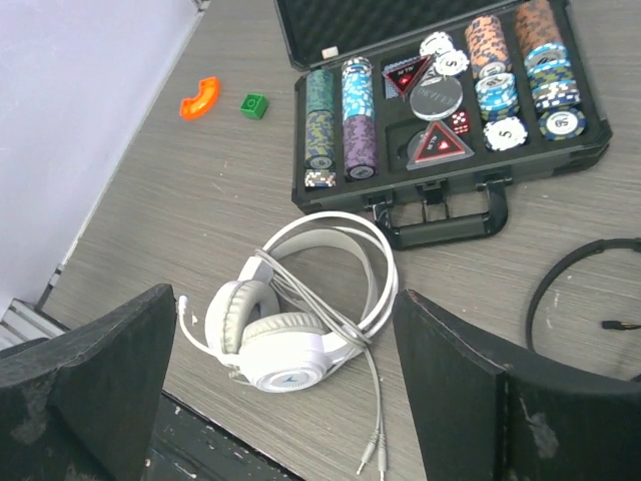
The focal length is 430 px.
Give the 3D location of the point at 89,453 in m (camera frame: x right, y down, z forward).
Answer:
(-0.046, 0.043, 0.083)

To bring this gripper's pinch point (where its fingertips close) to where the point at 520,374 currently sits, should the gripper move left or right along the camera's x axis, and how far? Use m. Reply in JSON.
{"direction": "right", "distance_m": 0.047}

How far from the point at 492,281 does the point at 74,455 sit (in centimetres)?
44.5

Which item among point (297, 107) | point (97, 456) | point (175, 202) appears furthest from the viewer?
point (175, 202)

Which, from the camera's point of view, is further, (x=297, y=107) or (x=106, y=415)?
(x=297, y=107)

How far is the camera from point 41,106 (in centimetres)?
71.5

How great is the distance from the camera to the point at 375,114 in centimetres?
53.3

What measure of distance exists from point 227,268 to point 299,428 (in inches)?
9.18

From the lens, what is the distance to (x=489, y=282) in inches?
18.20

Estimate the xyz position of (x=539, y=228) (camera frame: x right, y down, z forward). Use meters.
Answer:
(0.226, -0.012, 0.464)

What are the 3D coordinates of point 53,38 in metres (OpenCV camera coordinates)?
(-0.455, -0.345, 0.707)

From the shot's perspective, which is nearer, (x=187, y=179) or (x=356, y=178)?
(x=356, y=178)

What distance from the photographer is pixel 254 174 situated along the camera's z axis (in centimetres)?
64.2

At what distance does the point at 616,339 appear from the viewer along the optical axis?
1.324 feet

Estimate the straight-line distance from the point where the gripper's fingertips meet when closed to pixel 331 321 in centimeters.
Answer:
29.8

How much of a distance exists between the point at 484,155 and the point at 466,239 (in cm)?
9.1

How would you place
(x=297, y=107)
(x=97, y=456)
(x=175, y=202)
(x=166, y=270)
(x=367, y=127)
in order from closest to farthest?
(x=97, y=456) → (x=367, y=127) → (x=297, y=107) → (x=166, y=270) → (x=175, y=202)

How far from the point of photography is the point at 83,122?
788 mm

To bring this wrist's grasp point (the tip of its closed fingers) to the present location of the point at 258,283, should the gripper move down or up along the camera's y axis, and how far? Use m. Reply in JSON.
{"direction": "down", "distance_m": 0.028}

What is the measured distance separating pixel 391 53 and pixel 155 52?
561 millimetres

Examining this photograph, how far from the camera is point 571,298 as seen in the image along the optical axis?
429 mm

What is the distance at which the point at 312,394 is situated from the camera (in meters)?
0.484

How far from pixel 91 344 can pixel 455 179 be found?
1.433 ft

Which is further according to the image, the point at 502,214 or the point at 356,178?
the point at 356,178

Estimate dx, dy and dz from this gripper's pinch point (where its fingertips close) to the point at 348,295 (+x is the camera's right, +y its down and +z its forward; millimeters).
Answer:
(45, 45, 367)

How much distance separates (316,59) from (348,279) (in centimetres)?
31.1

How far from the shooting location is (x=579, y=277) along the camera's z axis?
0.434m
